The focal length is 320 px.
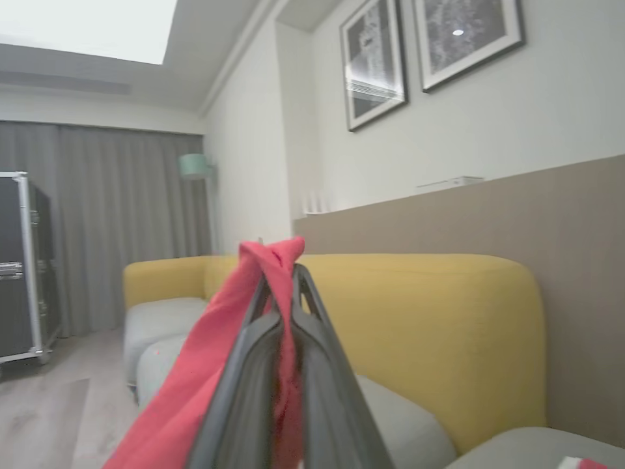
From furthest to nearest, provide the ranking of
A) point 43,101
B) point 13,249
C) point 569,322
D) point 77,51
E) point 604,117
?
point 43,101
point 77,51
point 13,249
point 604,117
point 569,322

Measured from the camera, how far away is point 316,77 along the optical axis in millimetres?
2198

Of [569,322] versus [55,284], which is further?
[55,284]

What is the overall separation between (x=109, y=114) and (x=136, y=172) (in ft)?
2.011

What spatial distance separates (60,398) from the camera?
4.830ft

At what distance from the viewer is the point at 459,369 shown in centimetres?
73.5

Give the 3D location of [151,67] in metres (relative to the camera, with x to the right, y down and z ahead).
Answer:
(-1.476, -1.539, 2.844)

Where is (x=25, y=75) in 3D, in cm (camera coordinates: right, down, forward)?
(-257.5, -144.2, 262.3)

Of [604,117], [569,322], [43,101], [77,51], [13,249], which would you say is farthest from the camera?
[43,101]

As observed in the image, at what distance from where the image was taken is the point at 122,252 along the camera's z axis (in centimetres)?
302.8

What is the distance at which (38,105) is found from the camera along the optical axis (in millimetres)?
2724

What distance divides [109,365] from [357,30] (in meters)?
2.555

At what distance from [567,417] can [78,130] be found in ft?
12.784

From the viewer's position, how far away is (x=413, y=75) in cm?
158.3

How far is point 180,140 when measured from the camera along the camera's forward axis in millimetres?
3468

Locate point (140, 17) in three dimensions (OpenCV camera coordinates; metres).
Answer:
(-1.159, -1.474, 2.085)

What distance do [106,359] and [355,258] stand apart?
196.3 cm

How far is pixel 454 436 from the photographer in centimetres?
73.8

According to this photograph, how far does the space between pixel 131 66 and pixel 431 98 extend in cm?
269.2

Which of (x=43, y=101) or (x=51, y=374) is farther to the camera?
(x=43, y=101)

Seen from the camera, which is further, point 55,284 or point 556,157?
point 55,284

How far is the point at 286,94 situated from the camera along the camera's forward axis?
6.745ft

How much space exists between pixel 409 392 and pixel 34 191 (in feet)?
8.406
